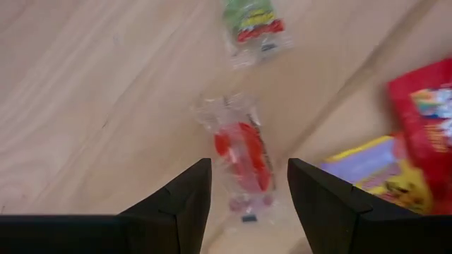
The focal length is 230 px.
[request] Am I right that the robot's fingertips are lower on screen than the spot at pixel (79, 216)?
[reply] nope
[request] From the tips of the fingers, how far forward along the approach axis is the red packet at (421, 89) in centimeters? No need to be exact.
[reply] approximately 3 cm
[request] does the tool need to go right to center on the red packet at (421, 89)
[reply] yep
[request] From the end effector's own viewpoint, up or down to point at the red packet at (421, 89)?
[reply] up
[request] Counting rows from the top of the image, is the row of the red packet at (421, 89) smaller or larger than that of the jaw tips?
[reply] smaller
